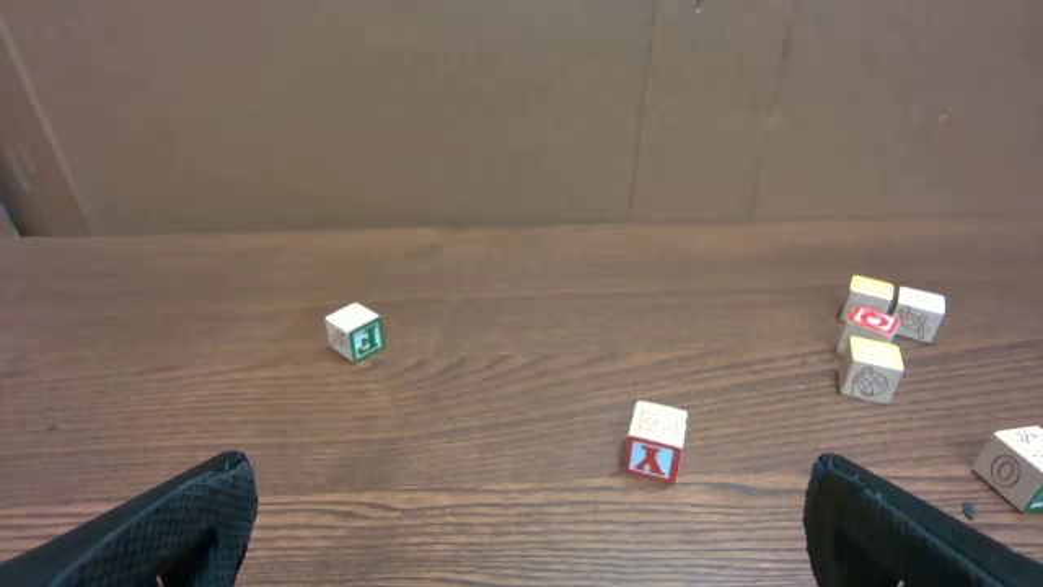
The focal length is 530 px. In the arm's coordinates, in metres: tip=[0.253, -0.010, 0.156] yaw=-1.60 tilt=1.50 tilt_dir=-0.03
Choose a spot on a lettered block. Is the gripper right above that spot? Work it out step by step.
Lettered block: at (657, 423)
Going straight down, the gripper lands: below the image
Error right in the image ~ 0.077 m
Error up in the image ~ 0.159 m
Image right, in the arm's axes = (cos(yaw), sin(yaw)) = (cos(-1.60), sin(-1.60)) = (-0.029, -1.000)
Image up, in the arm's axes = (-sin(yaw), cos(yaw)) = (1.000, -0.029)
Move = error right * image right + error up * image up = 0.077 * (-0.029, -1.000) + 0.159 * (1.000, -0.029) = (0.157, -0.082) m
New position = tip + move = (0.253, -0.010) + (0.157, -0.082) = (0.410, -0.092) m
Distance to move = sqrt(0.157**2 + (-0.082)**2) = 0.177 m
Lined up (within 0.02 m)? 0.177 >= 0.02, so no
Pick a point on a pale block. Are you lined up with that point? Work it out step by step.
Pale block: at (921, 304)
Going straight down, the gripper lands: below the image
Error right in the image ~ 0.312 m
Error up in the image ~ 0.288 m
Image right, in the arm's axes = (cos(yaw), sin(yaw)) = (cos(-1.60), sin(-1.60)) = (-0.029, -1.000)
Image up, in the arm's axes = (-sin(yaw), cos(yaw)) = (1.000, -0.029)
Move = error right * image right + error up * image up = 0.312 * (-0.029, -1.000) + 0.288 * (1.000, -0.029) = (0.279, -0.320) m
New position = tip + move = (0.253, -0.010) + (0.279, -0.320) = (0.532, -0.330) m
Distance to move = sqrt(0.279**2 + (-0.320)**2) = 0.425 m
Lined up (within 0.02 m)? 0.425 >= 0.02, so no
